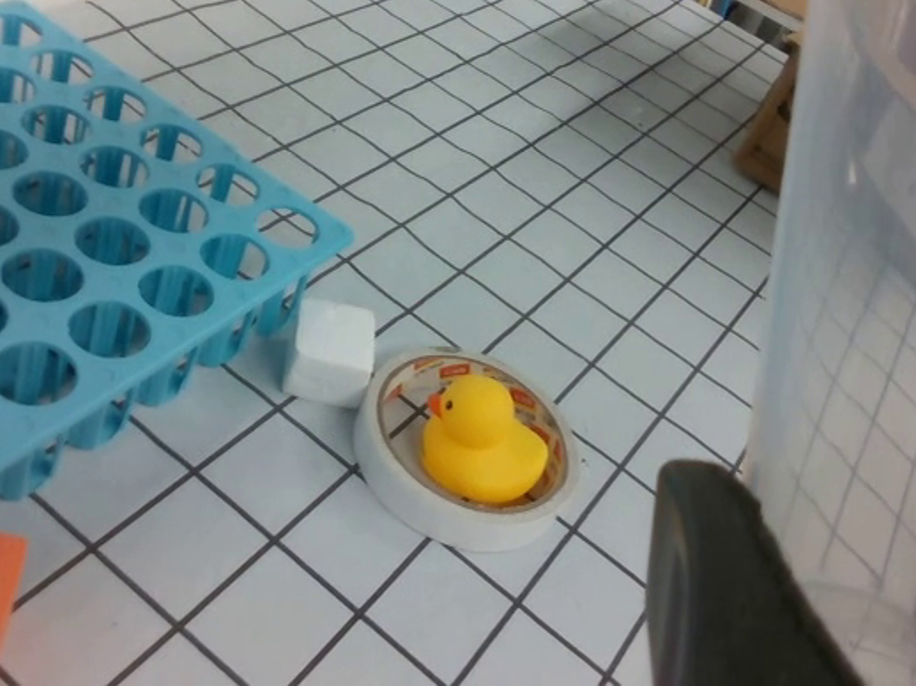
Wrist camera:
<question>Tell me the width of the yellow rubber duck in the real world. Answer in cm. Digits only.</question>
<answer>4.0</answer>
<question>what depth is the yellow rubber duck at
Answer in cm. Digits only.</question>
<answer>42.0</answer>
